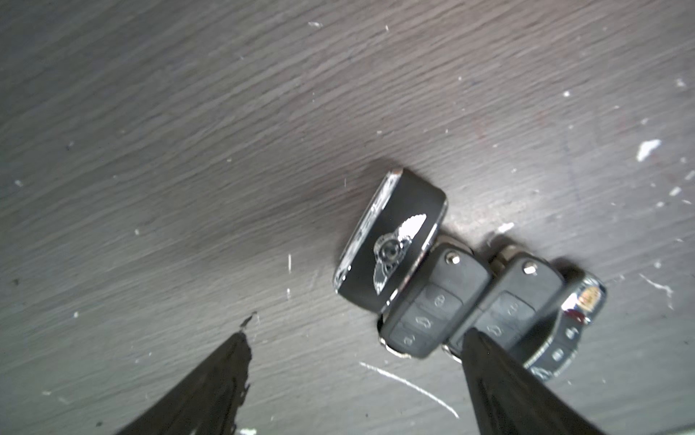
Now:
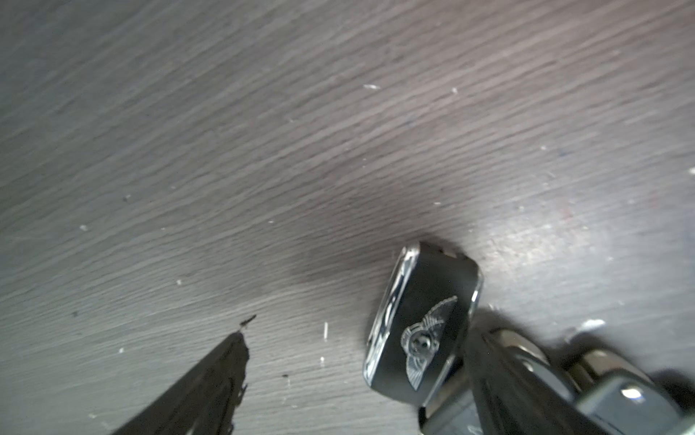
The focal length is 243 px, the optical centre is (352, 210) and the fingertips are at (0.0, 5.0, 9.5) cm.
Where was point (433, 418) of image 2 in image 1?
[388, 320]
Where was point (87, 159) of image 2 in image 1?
[19, 105]
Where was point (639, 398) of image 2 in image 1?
[535, 272]
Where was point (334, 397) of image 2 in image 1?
[302, 326]
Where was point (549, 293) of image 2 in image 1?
[473, 204]
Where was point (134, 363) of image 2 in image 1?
[92, 325]
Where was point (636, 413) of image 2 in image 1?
[534, 284]
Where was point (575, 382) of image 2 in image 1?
[492, 271]
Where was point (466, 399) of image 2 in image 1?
[414, 294]
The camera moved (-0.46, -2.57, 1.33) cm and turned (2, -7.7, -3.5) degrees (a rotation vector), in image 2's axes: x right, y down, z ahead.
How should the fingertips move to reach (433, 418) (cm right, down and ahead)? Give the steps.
Match in image 1: (388, 320)
Lens distortion: small
Without the rotation = (388, 320) rotated by (-2, 7.7, 3.5) degrees = (416, 337)
Disparity in y = 337 - 418 = -81 px
Pixels from centre = 337 - 210 = 127 px
Depth = (focal length * move down - pixels from centre * move ahead) / disparity = (243 * (-2.57) - 127 * 1.33) / (-81) = (-624.51 - 168.91) / (-81) = -793.42 / (-81) = 9.8 cm
Right of the camera ≈ 3.2 cm
Down from the camera ≈ 7.9 cm
From the fingertips = (right, down, depth) - fingertips = (3.2, 7.9, 9.8) - (0.0, 5.0, 9.5) = (3.2, 2.9, 0.3) cm
Is that point where the fingertips would close? no
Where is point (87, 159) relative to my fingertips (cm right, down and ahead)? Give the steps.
Match in image 1: (19, 105)
Lens distortion: small
Without the rotation = (19, 105) rotated by (-2, 7.7, 3.5) degrees = (108, 113)
Disparity in y = 113 - 159 = -46 px
Pixels from centre = 113 - 210 = -97 px
Depth = (focal length * move down - pixels from centre * move ahead) / disparity = (243 * (-2.57) - (-97) * 1.33) / (-46) = (-624.51 - (-129.01)) / (-46) = -495.5 / (-46) = 10.8 cm
Right of the camera ≈ -11.8 cm
Down from the camera ≈ -2.1 cm
From the fingertips = (right, down, depth) - fingertips = (-11.8, -2.1, 10.8) - (0.0, 5.0, 9.5) = (-11.8, -7.1, 1.3) cm
Is that point where the fingertips would close? no
